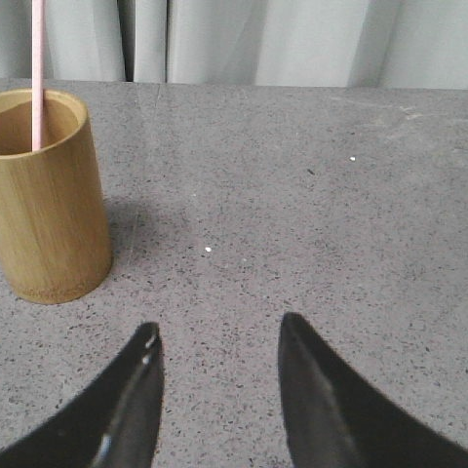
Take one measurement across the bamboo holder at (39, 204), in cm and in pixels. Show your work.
Physical span ~ 14.8 cm
Edges: (5, 91), (86, 293)
Span in the image = sqrt((86 - 5)**2 + (293 - 91)**2) = 218 px
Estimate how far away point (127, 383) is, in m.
0.083
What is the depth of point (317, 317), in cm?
34.9
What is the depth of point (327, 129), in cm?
54.7
